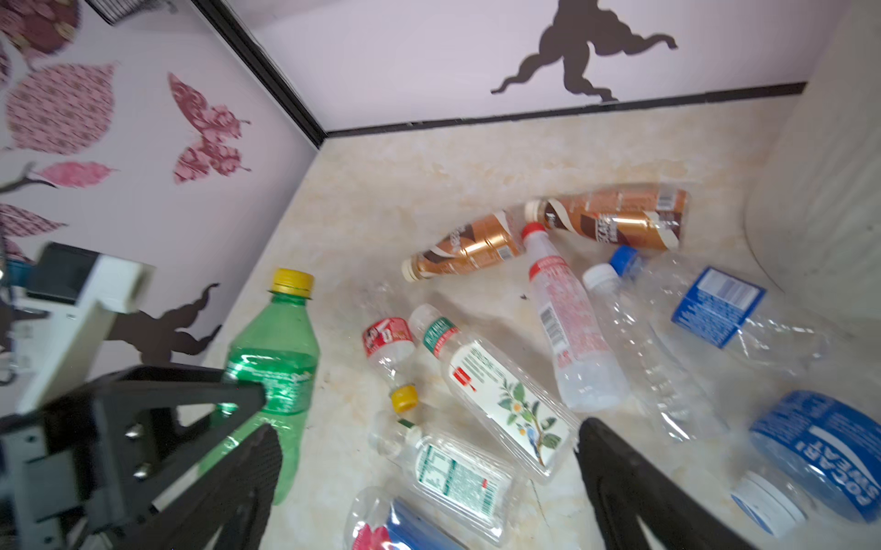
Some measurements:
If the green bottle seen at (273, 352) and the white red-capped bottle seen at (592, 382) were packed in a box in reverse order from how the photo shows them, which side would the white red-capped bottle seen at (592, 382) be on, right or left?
left
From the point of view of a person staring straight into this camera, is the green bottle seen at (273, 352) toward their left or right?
right
